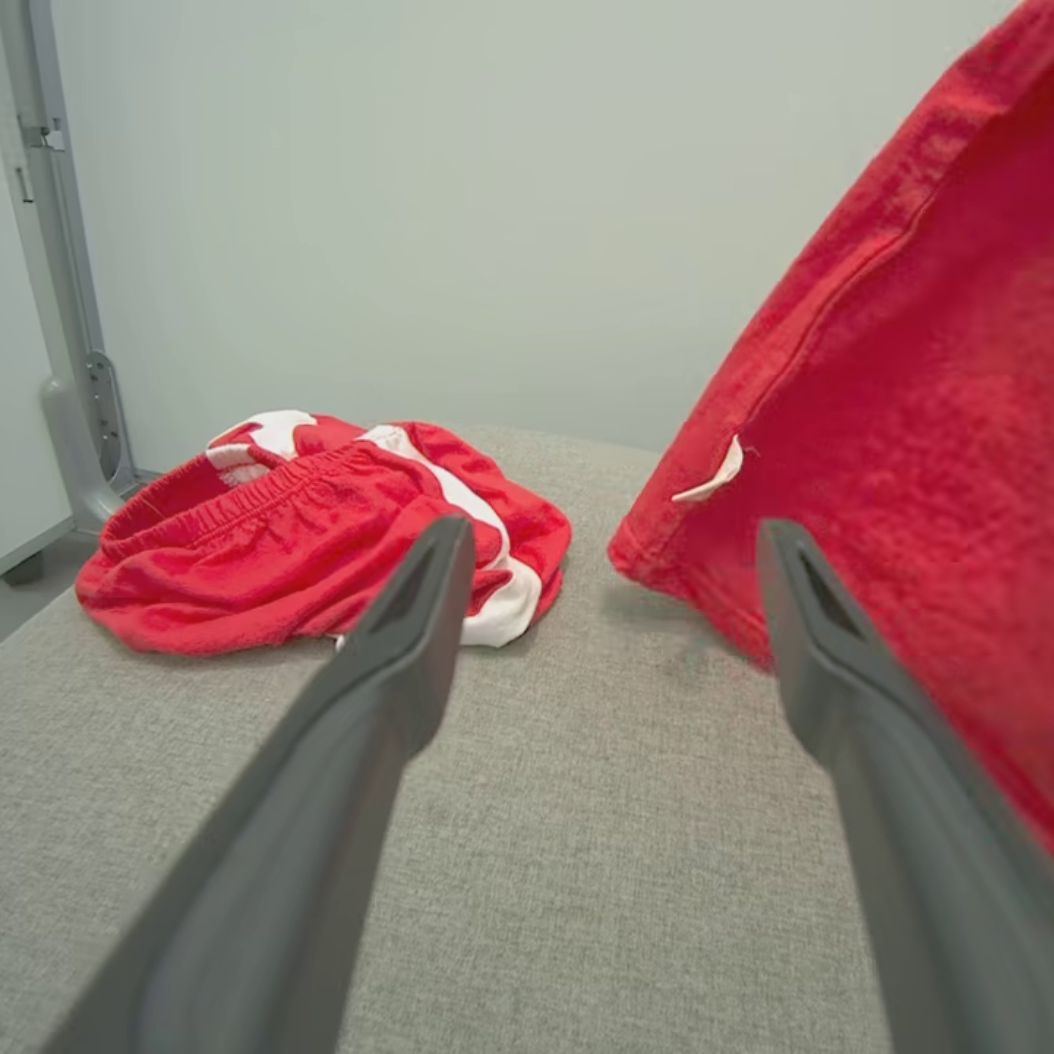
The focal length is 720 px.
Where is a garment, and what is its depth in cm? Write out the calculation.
Location: (251, 551)
Edges: (101, 536), (567, 523)
Apparent size = sqrt((567 - 101)**2 + (536 - 523)**2) = 466 px
Actual size ~ 21.1 cm
Depth = focal length * actual size / apparent size = 720 * 21.1 / 466 = 32.6 cm
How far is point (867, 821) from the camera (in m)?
0.07
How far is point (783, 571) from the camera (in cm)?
9.5
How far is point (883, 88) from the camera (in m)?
0.64
